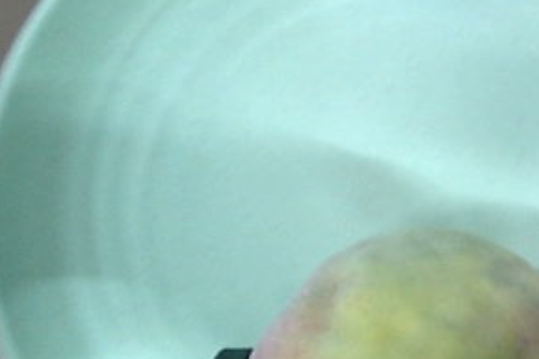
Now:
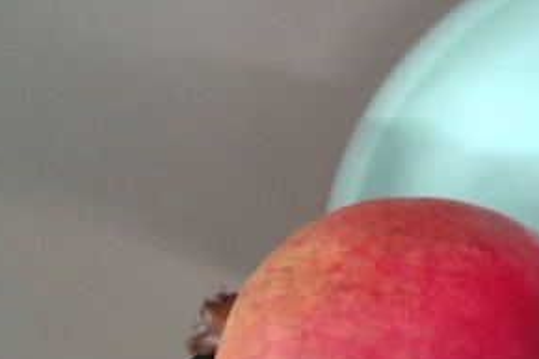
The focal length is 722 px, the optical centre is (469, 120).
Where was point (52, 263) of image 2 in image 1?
out of view
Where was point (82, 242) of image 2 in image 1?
out of view
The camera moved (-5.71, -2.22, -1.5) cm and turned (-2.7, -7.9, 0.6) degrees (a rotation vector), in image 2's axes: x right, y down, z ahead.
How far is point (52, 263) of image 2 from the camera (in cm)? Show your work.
Same point in image 1: out of view, so can't triangulate
Depth by eye ≈ 26.1 cm
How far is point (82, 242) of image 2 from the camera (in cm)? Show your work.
Same point in image 1: out of view, so can't triangulate
Depth by eye ≈ 25.7 cm
